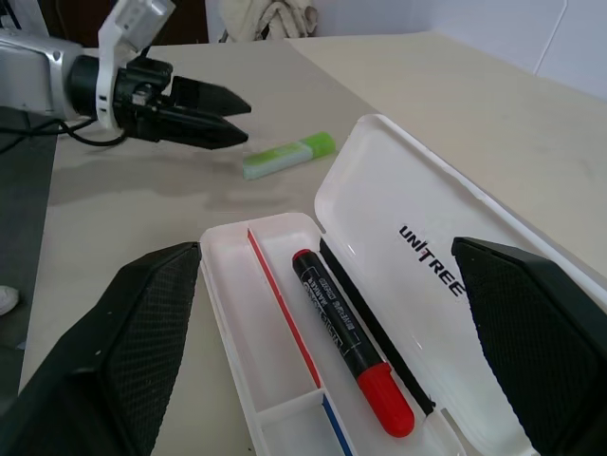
camera depth of pixel column 229, row 110:
340 mm
depth at pixel column 530, row 267:
73 mm
pixel column 327, row 205 distance from viewpoint:
275 mm
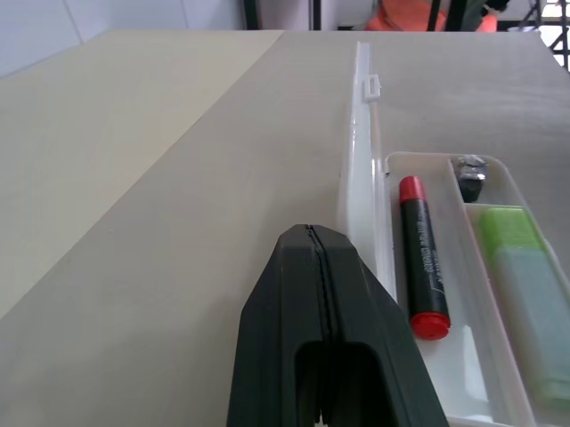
camera depth of pixel column 555, row 396:
137 mm
depth at pixel column 499, row 362:
156 mm
pixel column 256, row 98 distance from viewpoint:
421 mm
